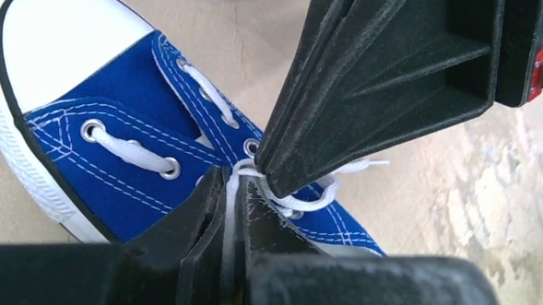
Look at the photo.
### vertically in the picture, does the shoe go down or up to reach the white toe cap @ (71,27)?
up

### Based on this photo, does the end effector appear left of the white toe cap @ (71,27)? Return a boolean.
false

### As pictured, is the shoe to the left or the right of the gripper fingers?
left

